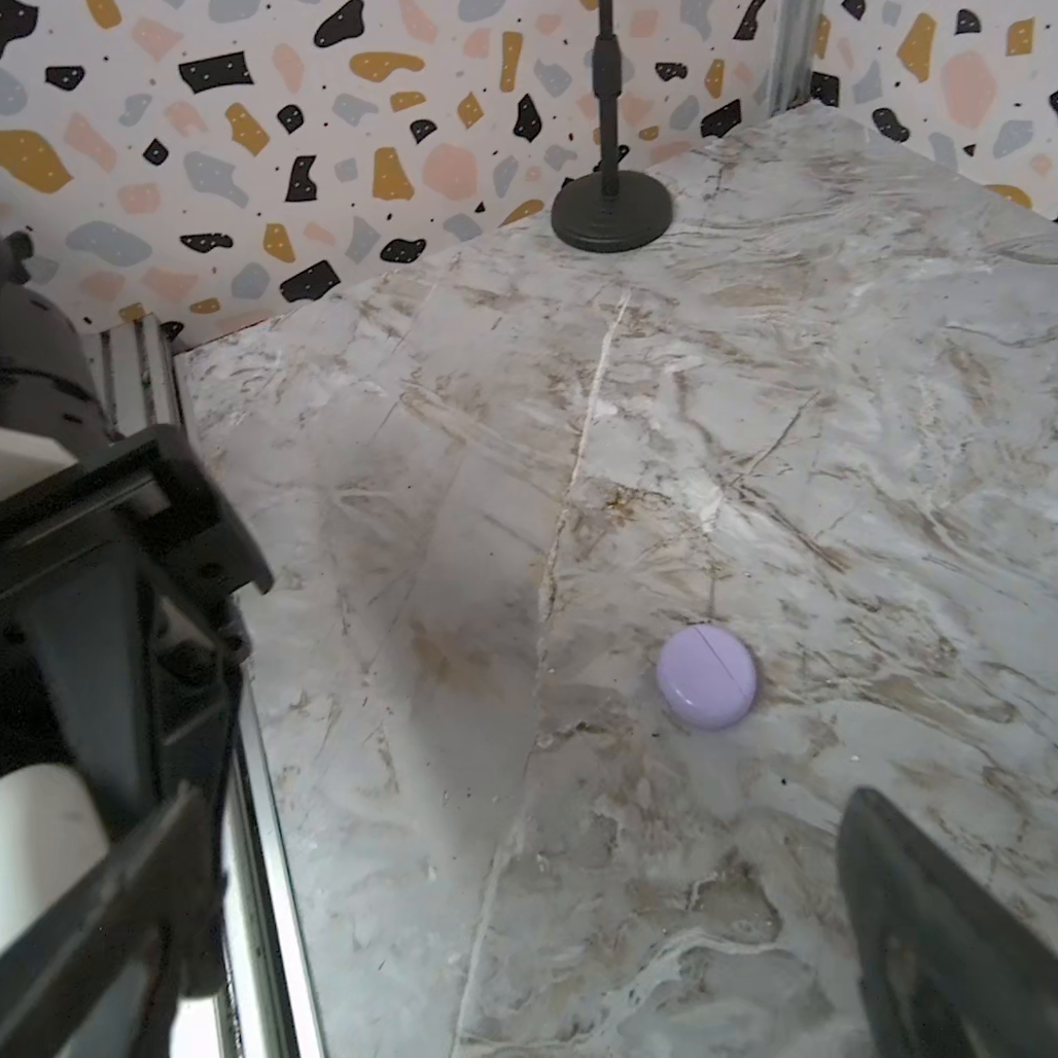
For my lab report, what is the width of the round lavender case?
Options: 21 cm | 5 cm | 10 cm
5 cm
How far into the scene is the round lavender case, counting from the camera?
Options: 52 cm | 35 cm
35 cm
